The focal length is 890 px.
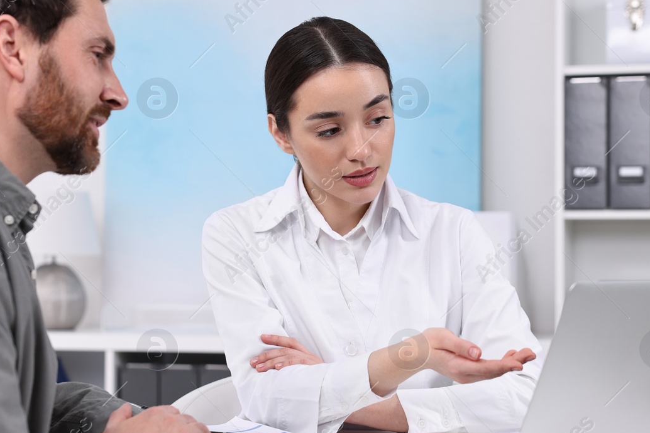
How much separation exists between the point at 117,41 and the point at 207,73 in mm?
394

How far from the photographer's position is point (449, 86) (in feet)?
10.1

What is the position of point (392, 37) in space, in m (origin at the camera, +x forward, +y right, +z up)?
(3.14, 0.23, 0.62)

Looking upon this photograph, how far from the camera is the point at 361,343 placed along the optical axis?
5.56ft

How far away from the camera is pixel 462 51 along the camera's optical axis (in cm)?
309

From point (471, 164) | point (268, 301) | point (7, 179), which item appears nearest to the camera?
point (7, 179)

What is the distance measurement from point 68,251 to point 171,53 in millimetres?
824

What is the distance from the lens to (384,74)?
1.78 meters

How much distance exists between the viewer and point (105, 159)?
3.28 meters

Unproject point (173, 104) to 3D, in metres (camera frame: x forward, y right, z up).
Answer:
(3.25, -0.56, 0.41)

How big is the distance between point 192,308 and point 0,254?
2.32m

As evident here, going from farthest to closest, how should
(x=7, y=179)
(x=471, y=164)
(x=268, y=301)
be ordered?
1. (x=471, y=164)
2. (x=268, y=301)
3. (x=7, y=179)

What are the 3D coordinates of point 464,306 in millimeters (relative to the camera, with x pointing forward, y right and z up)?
(1716, 266, -172)

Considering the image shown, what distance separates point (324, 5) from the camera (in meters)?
3.20

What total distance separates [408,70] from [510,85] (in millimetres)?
358

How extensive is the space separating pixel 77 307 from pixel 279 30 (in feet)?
3.96

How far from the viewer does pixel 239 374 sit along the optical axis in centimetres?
156

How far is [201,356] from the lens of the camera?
282cm

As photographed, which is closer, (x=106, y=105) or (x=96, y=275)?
(x=106, y=105)

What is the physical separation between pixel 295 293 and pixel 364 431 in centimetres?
33

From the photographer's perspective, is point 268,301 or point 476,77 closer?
point 268,301

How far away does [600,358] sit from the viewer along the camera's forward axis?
1004 millimetres

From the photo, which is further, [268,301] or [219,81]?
[219,81]
